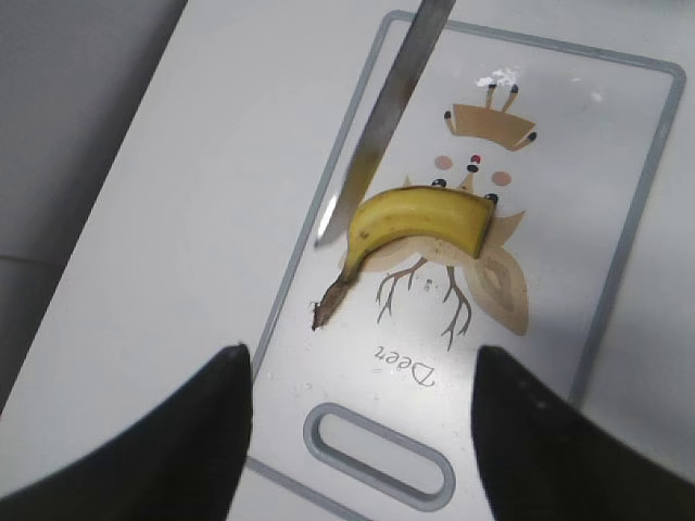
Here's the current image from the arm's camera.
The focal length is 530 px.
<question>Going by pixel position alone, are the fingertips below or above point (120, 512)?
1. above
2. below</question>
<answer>1</answer>
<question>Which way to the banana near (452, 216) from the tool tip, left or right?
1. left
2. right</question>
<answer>2</answer>
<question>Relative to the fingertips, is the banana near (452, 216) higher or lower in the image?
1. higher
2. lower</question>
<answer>1</answer>
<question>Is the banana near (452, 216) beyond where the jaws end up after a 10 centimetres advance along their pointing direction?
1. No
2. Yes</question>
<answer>2</answer>
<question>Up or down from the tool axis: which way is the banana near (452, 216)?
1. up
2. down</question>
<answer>2</answer>
